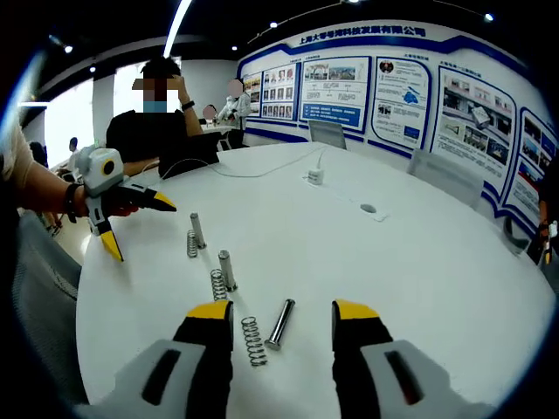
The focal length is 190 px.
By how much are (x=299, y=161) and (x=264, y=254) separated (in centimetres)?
51.7

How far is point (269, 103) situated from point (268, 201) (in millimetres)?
3531

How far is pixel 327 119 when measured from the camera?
2.29 meters

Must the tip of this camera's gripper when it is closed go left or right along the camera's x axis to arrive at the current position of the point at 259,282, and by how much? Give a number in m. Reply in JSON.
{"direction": "left", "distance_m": 0.032}

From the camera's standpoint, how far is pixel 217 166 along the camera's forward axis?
603mm

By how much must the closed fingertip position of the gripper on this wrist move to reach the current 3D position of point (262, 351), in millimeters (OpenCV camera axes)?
(-23, 69, 15)

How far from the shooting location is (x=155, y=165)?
0.63 metres

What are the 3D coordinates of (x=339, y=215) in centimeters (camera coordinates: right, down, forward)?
(11.6, 0.0, 36.5)

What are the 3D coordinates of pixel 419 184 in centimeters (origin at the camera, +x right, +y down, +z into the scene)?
(59.2, -13.3, 62.8)

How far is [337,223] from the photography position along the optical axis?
0.34 metres

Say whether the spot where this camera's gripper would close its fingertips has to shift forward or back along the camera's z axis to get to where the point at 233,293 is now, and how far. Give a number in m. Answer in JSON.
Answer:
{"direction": "forward", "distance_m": 0.073}

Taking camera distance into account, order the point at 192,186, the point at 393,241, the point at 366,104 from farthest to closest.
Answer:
the point at 366,104 > the point at 192,186 > the point at 393,241

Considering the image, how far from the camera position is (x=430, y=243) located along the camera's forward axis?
11.40 inches

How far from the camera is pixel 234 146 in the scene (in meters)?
2.35

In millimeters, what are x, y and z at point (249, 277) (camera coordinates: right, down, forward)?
(-42, 78, 221)

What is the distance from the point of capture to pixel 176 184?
460 millimetres

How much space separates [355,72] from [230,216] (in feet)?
7.96

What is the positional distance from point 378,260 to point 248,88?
15.087 ft

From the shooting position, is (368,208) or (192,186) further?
(192,186)

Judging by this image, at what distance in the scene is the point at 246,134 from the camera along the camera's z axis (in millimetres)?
4132

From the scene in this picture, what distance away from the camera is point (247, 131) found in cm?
408.6

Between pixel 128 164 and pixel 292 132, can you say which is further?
pixel 292 132

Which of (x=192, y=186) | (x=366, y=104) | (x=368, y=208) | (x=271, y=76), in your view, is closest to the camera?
(x=368, y=208)

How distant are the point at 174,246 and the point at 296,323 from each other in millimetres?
214

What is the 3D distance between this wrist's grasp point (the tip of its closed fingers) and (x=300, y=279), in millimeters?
101

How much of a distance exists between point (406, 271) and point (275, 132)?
3490 mm

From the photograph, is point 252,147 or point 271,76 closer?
point 252,147
